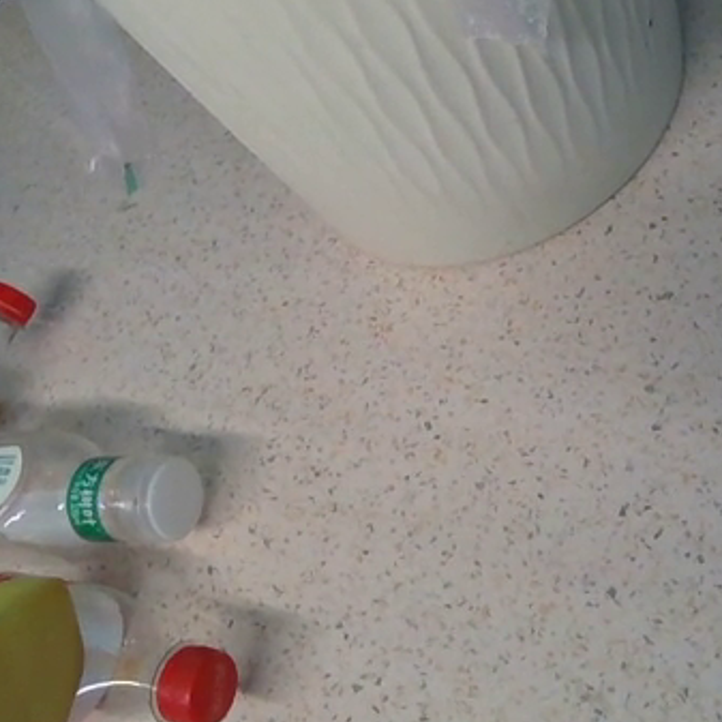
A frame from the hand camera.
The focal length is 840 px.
(1) Robot, is the white-capped bottle under 15 centimeters from your finger tips? Return a boolean.
Solution: false
(2) If the gripper were to line up with the red cap, would it shift left or right?
Solution: left
(3) Tell me how far into the scene the red cap sits, measured from the camera. Answer in cm. Digits only.
Solution: 31.8
